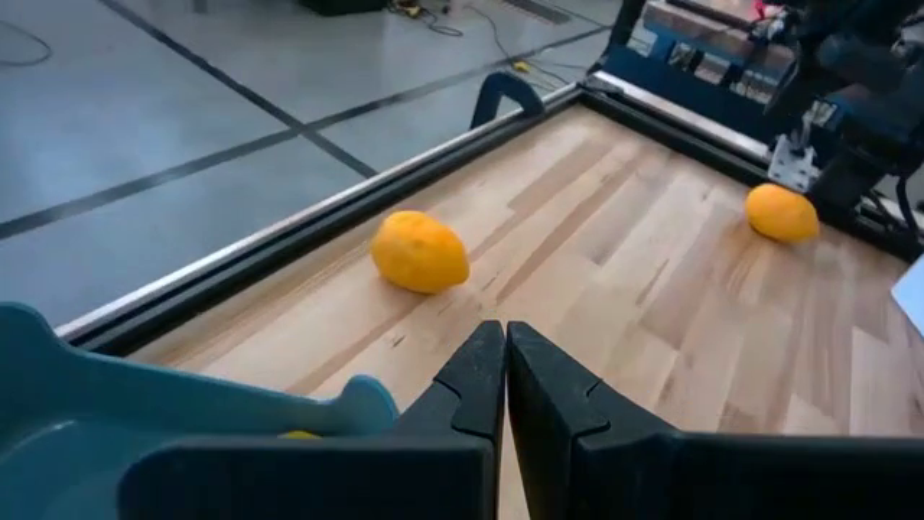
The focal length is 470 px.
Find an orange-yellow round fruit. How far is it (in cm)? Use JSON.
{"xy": [419, 250], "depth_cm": 33.5}
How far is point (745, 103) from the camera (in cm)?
137.2
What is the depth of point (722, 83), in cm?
148.9
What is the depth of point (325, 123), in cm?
222.0
